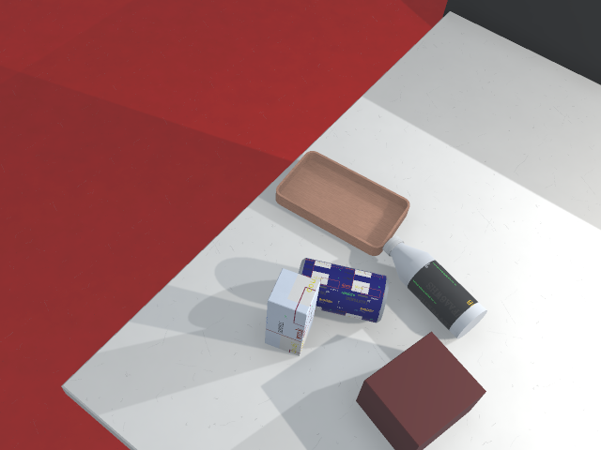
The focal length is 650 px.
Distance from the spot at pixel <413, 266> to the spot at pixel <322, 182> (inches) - 8.8 in
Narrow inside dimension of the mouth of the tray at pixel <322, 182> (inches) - 4.1 in
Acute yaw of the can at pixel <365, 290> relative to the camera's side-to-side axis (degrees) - 12 degrees
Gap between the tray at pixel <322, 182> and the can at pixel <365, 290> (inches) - 2.2 in
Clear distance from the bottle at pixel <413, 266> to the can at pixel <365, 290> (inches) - 1.0 in
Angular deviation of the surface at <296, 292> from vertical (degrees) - 90 degrees
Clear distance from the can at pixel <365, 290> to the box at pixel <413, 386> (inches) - 2.4 in
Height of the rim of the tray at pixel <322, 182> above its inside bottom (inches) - 0.7 in
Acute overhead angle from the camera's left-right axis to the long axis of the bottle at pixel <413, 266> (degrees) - 52 degrees
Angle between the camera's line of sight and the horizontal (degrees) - 55 degrees
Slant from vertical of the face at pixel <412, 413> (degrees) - 90 degrees
